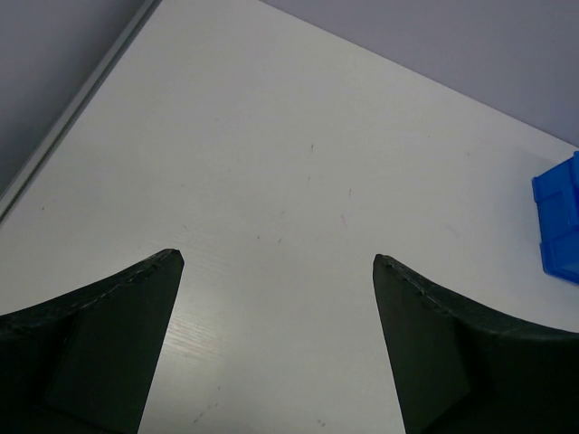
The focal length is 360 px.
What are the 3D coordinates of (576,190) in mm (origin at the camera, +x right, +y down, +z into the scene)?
(448, -47, 548)

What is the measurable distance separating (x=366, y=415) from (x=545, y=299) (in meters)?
0.35

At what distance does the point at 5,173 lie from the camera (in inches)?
16.23

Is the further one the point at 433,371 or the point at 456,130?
the point at 456,130

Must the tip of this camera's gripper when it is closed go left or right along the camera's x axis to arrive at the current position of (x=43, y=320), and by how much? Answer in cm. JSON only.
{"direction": "left", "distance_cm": 4.5}

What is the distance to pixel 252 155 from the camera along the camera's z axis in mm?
490

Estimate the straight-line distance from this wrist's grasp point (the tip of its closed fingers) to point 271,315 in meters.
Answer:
0.28

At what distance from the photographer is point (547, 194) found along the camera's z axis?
1.956 feet

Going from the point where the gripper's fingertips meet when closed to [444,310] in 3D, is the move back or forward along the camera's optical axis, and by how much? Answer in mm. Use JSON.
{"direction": "back", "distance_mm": 65}

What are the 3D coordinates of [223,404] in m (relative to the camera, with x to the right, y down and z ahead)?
(-0.069, 0.190, 0.363)

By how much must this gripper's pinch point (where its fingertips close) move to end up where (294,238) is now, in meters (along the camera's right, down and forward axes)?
(0.012, 0.006, 0.309)

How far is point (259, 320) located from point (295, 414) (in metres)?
0.11

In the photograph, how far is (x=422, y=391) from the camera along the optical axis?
0.307ft

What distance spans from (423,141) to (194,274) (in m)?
0.43

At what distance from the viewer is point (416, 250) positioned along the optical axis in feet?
1.66

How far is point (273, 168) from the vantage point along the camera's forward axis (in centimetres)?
49.1

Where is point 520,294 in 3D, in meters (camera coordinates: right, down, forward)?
(0.348, 0.112, 0.530)

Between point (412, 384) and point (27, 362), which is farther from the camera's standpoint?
point (412, 384)

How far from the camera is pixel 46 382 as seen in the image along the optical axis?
0.07 m

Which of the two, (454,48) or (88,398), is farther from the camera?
(454,48)

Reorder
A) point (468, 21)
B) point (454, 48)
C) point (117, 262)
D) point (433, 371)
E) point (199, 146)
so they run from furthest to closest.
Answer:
point (454, 48) > point (468, 21) > point (199, 146) > point (117, 262) > point (433, 371)

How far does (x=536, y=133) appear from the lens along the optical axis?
70.3cm

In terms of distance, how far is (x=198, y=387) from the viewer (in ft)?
1.19

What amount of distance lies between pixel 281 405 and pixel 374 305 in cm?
16.6

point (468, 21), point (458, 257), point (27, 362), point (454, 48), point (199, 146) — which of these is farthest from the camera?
point (454, 48)

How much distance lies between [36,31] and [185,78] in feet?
0.58

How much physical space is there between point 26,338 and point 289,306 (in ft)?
1.22
